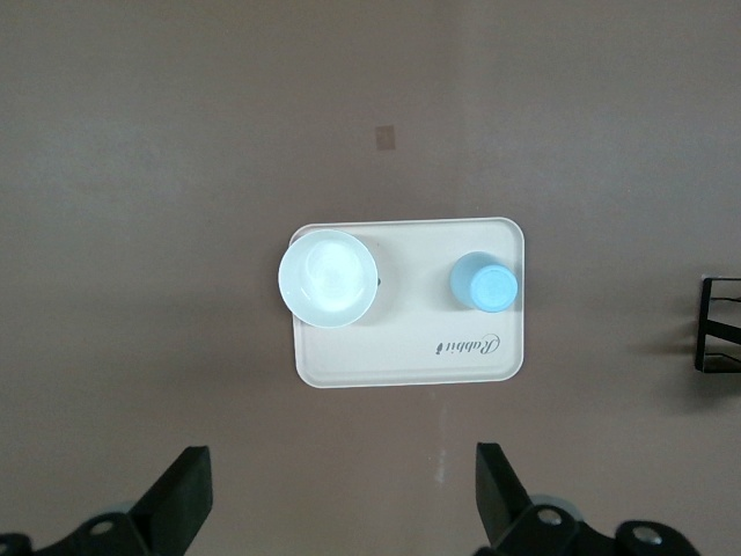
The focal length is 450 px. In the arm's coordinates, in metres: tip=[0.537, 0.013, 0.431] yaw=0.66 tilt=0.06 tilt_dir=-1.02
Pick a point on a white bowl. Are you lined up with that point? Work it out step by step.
White bowl: pixel (328, 272)
Going straight down, the gripper lands at: (368, 286)
Error right in the picture ≈ -0.050 m
Error up in the picture ≈ 0.015 m
Picture right, in the arm's axes = (cos(yaw), sin(yaw)) = (cos(0.66), sin(0.66)) = (0.790, 0.613)
Picture up, in the arm's axes = (-sin(yaw), cos(yaw)) = (-0.613, 0.790)
Move = error right * picture right + error up * picture up = -0.050 * (0.790, 0.613) + 0.015 * (-0.613, 0.790) = (-0.049, -0.019) m
Target = tip + move = (0.537, 0.013) + (-0.049, -0.019) = (0.488, -0.006) m
Distance to move = sqrt((-0.049)^2 + (-0.019)^2) = 0.053 m
Lined up (within 0.02 m)? 0.053 >= 0.02, so no
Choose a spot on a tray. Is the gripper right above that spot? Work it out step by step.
Tray: pixel (415, 336)
Going straight down, the gripper lands at: (368, 286)
Error right in the picture ≈ 0.061 m
Error up in the picture ≈ -0.076 m
Picture right, in the arm's axes = (cos(yaw), sin(yaw)) = (cos(0.66), sin(0.66)) = (0.790, 0.613)
Picture up, in the arm's axes = (-sin(yaw), cos(yaw)) = (-0.613, 0.790)
Move = error right * picture right + error up * picture up = 0.061 * (0.790, 0.613) + (-0.076) * (-0.613, 0.790) = (0.095, -0.023) m
Target = tip + move = (0.537, 0.013) + (0.095, -0.023) = (0.632, -0.010) m
Distance to move = sqrt(0.095^2 + (-0.023)^2) = 0.098 m
Lined up (within 0.02 m)? 0.098 >= 0.02, so no
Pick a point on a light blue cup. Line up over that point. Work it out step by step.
Light blue cup: pixel (482, 284)
Going straight down, the gripper lands at: (368, 286)
Error right in the picture ≈ 0.130 m
Error up in the picture ≈ 0.006 m
Picture right, in the arm's axes = (cos(yaw), sin(yaw)) = (cos(0.66), sin(0.66)) = (0.790, 0.613)
Picture up, in the arm's axes = (-sin(yaw), cos(yaw)) = (-0.613, 0.790)
Move = error right * picture right + error up * picture up = 0.130 * (0.790, 0.613) + 0.006 * (-0.613, 0.790) = (0.099, 0.084) m
Target = tip + move = (0.537, 0.013) + (0.099, 0.084) = (0.636, 0.097) m
Distance to move = sqrt(0.099^2 + 0.084^2) = 0.130 m
Lined up before moving (within 0.02 m)? 0.130 >= 0.02, so no
